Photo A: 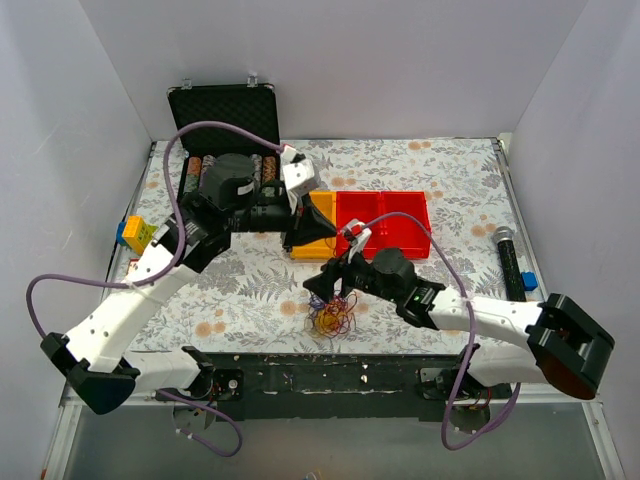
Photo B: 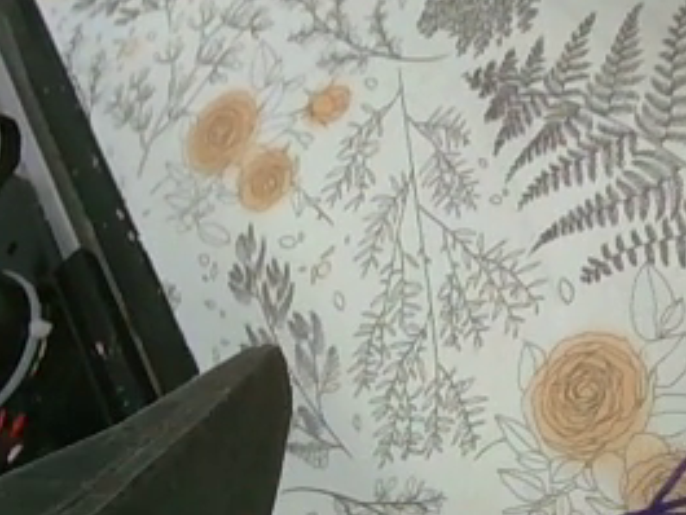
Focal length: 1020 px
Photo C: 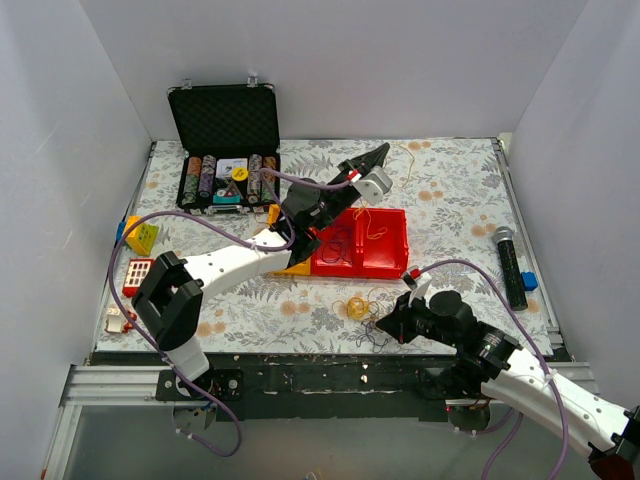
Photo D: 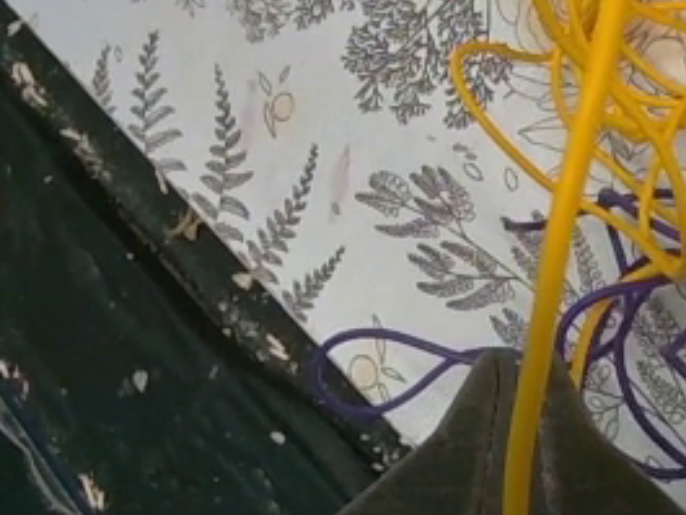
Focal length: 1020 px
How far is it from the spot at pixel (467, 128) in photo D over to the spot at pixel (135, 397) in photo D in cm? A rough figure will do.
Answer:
My estimate is 13 centimeters.
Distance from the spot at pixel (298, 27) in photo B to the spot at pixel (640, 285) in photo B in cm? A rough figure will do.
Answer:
Roughly 21 centimeters.
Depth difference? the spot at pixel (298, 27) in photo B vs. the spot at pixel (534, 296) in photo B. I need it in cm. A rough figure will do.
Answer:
I'd say 12 centimeters.
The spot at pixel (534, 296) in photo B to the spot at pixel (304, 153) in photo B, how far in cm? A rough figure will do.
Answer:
About 13 centimeters, straight-line.
